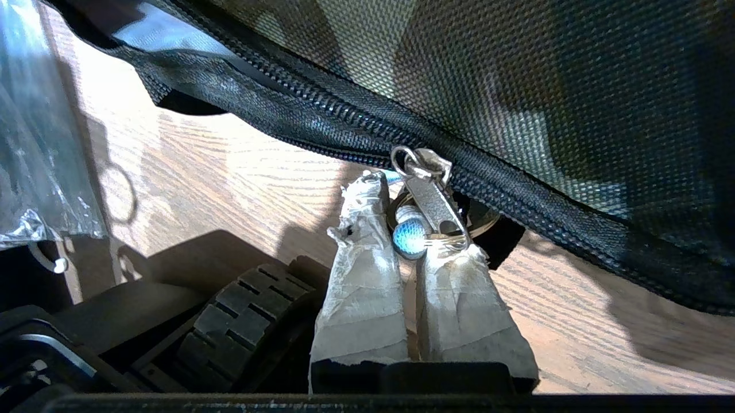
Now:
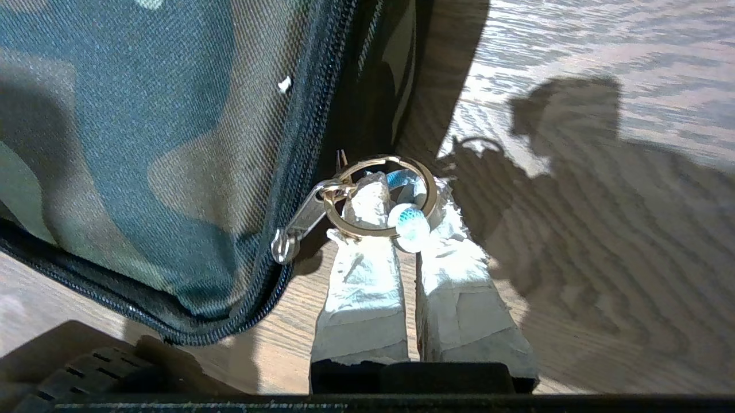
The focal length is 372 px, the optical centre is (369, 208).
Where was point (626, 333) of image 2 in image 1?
out of view
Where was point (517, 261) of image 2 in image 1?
out of view
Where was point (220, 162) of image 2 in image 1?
out of view
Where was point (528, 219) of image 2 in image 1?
out of view
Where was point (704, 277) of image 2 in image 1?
out of view
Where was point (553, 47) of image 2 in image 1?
out of view
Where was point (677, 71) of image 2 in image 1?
out of view
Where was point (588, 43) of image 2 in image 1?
out of view
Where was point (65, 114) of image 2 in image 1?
out of view
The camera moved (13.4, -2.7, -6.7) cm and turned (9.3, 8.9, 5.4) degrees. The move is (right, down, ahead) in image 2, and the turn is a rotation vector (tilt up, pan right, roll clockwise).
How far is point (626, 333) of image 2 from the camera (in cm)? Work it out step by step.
In image 1: out of view, so can't triangulate
Depth: about 27.0 cm
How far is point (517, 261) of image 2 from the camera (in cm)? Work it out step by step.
In image 1: out of view, so can't triangulate
Depth: about 27.7 cm
